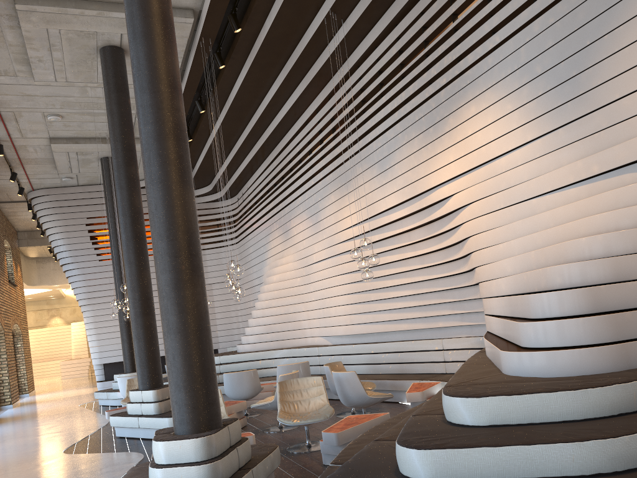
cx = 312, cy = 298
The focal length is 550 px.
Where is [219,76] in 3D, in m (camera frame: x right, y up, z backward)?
(-1.67, 4.03, -9.96)

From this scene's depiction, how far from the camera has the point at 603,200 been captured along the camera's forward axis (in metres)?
4.35

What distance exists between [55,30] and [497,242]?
22.4 feet

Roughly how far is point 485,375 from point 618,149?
2157 mm

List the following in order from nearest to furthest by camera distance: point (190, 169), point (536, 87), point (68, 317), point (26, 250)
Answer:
1. point (190, 169)
2. point (536, 87)
3. point (26, 250)
4. point (68, 317)

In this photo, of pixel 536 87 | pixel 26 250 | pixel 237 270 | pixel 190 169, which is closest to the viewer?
pixel 190 169

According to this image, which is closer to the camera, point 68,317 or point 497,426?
point 497,426

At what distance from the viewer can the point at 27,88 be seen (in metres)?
9.72

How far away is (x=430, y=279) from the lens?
826cm

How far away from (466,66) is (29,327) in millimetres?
34222

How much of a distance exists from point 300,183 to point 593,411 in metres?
8.72

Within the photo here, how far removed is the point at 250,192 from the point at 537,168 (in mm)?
10556

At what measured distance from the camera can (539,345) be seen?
3.57m

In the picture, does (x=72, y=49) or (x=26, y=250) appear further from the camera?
(x=26, y=250)

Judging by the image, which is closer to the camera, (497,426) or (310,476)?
(497,426)

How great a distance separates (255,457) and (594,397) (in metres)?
2.75

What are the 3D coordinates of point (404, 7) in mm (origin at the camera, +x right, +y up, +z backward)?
(1176, 3699, -6969)

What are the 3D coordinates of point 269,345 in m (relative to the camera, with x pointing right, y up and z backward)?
(-0.90, -1.01, -11.69)

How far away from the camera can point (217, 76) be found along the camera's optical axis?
397 inches

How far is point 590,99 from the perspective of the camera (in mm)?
4600

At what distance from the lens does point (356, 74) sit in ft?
27.9

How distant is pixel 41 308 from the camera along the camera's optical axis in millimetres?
34309

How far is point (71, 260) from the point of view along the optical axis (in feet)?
52.7
